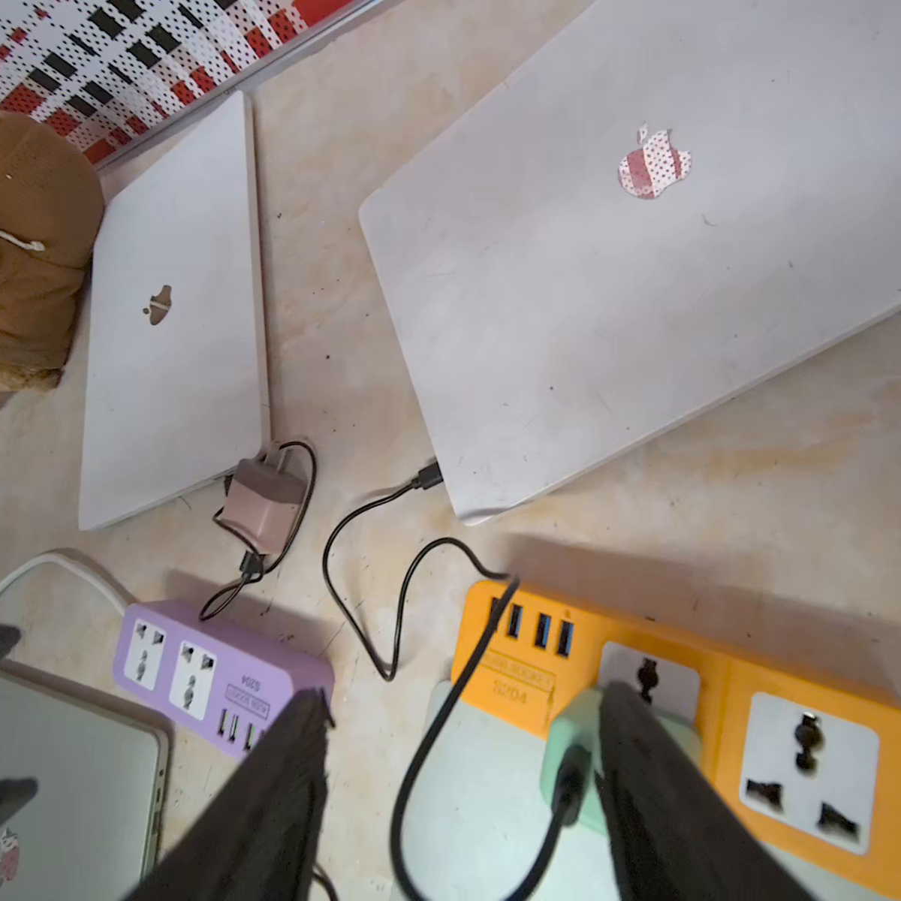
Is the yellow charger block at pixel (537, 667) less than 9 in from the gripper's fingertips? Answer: Yes.
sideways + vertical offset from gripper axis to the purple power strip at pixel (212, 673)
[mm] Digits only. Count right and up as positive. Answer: -139, -150
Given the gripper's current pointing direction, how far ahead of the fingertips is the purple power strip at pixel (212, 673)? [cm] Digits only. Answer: 13.9
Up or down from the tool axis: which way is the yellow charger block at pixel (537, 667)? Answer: down
